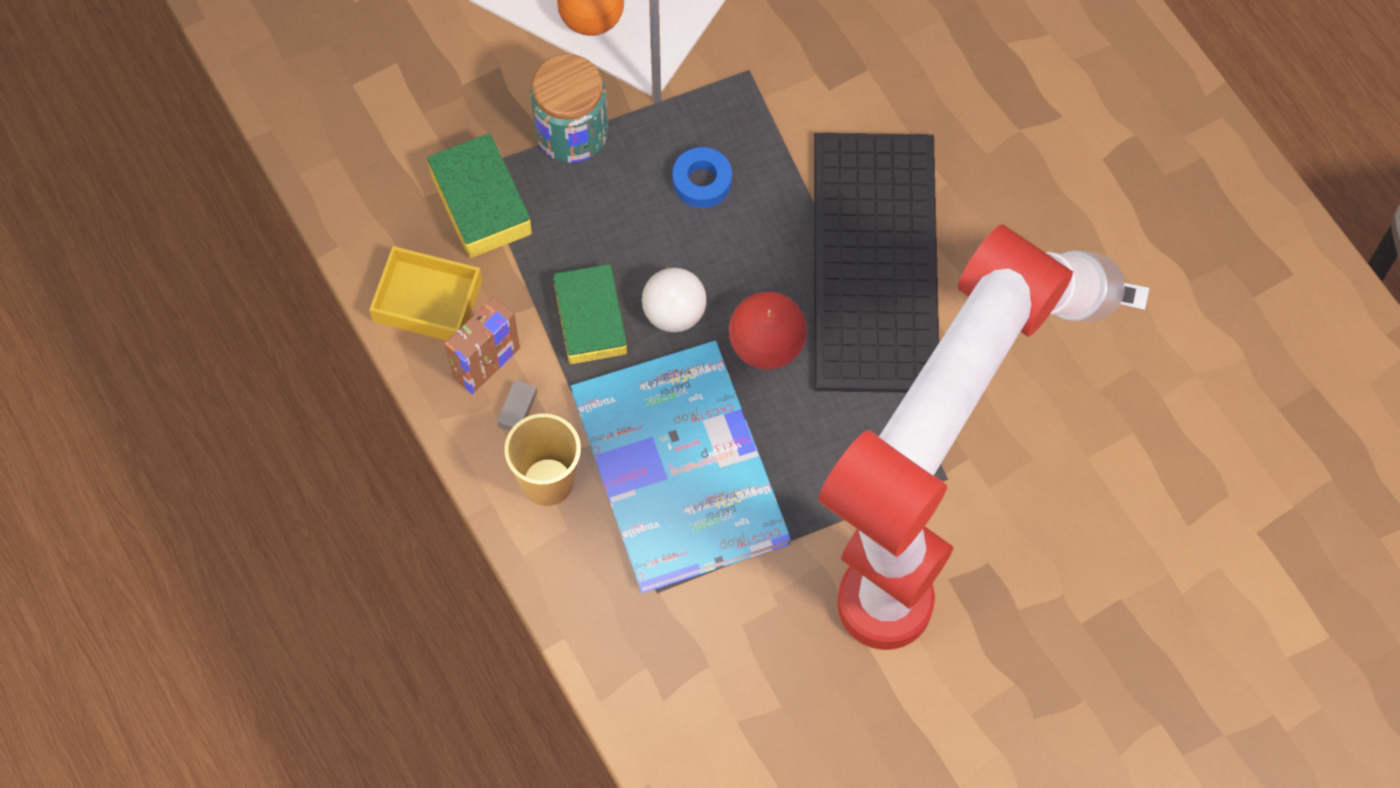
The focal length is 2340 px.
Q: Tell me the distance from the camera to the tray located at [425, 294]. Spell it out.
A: two hundred forty-seven centimetres
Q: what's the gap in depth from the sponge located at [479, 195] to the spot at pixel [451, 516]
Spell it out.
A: seventy-three centimetres
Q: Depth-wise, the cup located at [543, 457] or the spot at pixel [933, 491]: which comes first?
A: the spot at pixel [933, 491]
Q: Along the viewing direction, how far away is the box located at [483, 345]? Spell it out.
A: two hundred thirty-six centimetres
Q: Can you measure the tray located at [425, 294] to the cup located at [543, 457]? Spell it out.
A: twenty-three centimetres
